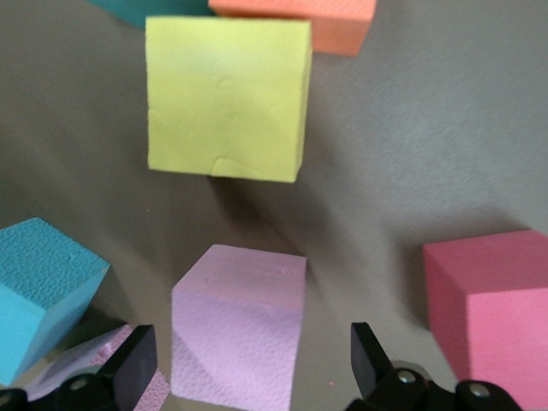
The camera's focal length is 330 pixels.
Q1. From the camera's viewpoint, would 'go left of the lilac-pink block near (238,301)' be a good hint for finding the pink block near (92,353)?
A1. Yes.

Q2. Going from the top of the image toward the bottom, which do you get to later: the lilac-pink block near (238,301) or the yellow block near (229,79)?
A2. The lilac-pink block.

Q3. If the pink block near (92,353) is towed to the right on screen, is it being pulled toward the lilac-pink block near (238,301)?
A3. Yes.

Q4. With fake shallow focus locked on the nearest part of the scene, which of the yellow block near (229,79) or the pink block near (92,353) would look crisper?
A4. The yellow block.

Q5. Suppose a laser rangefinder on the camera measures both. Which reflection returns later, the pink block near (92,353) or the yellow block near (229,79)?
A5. The pink block.

